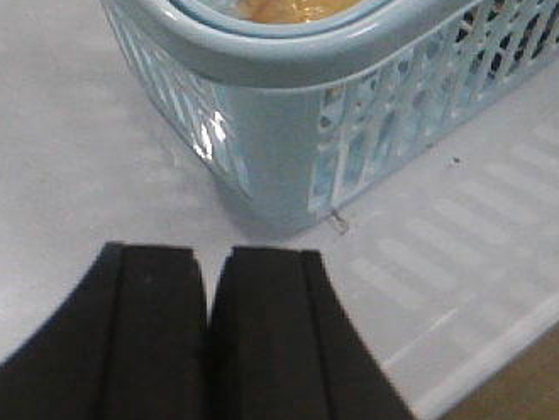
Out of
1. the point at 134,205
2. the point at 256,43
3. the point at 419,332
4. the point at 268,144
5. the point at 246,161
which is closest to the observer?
the point at 256,43

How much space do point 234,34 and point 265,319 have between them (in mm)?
191

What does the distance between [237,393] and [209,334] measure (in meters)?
0.016

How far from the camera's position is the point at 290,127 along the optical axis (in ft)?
1.111

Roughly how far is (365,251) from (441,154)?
0.244 ft

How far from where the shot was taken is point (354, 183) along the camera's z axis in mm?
435

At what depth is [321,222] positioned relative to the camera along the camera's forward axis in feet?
1.481

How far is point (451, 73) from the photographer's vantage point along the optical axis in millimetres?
404

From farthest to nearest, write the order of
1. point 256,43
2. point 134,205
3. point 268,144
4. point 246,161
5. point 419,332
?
1. point 134,205
2. point 419,332
3. point 246,161
4. point 268,144
5. point 256,43

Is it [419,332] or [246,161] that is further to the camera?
[419,332]

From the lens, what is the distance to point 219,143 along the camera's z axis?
0.404 m

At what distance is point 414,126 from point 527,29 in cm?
7.8

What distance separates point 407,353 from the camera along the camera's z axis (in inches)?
16.42

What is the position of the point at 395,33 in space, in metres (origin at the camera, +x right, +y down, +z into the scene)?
(0.040, -0.061, 0.284)

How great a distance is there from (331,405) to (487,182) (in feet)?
1.294

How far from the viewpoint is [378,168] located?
0.440 m

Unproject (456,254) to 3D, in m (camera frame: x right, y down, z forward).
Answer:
(0.090, 0.022, 0.442)

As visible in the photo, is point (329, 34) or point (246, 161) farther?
point (246, 161)

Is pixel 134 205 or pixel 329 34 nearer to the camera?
pixel 329 34

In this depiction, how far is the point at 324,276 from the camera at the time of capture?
11.0 cm

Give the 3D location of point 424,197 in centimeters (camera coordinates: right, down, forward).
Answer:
(7.8, -0.7, 45.9)

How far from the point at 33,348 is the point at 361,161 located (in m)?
0.335

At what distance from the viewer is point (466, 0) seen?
0.299 meters
